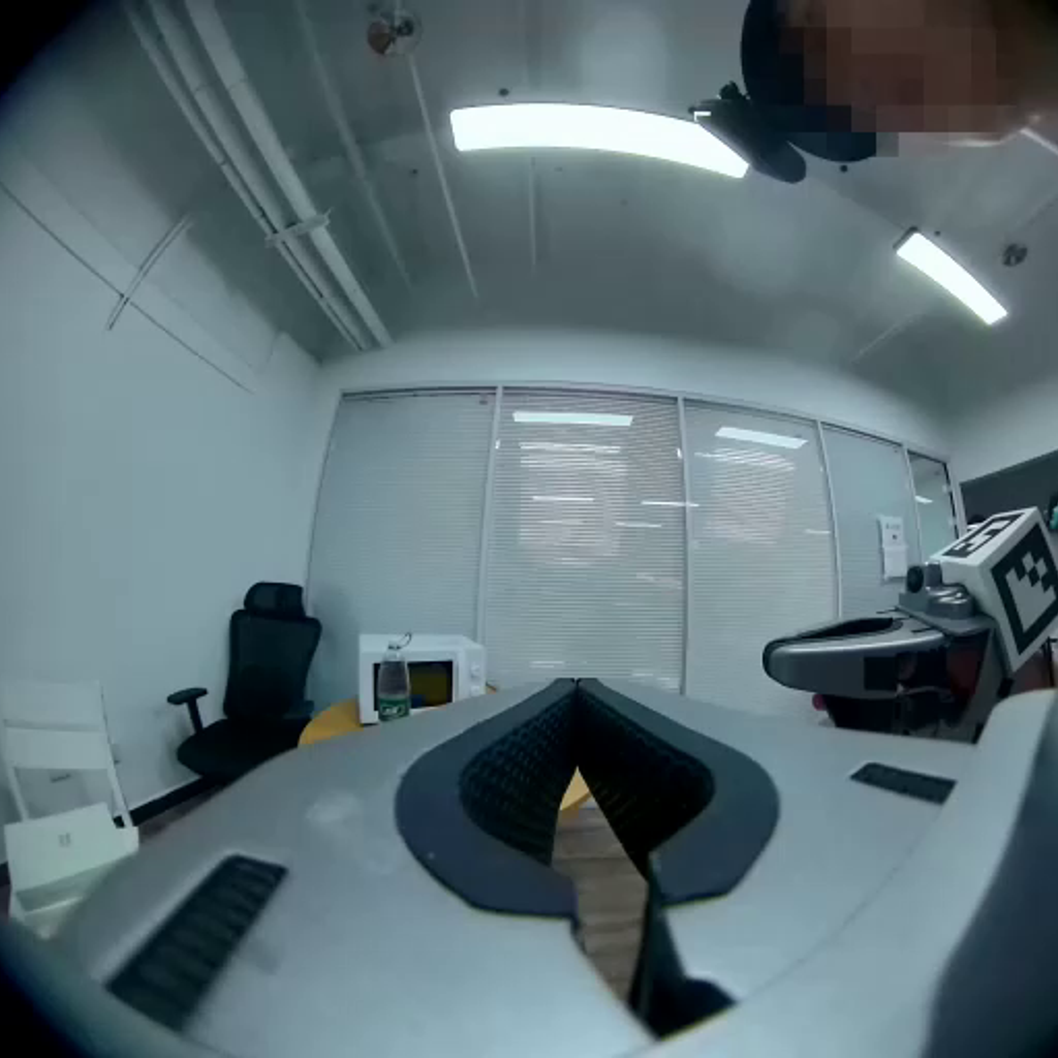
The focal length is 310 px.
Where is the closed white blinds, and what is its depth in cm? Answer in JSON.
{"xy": [583, 538], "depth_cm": 163.9}
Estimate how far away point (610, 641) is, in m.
1.550
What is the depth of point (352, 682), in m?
1.450
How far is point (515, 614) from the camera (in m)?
1.554
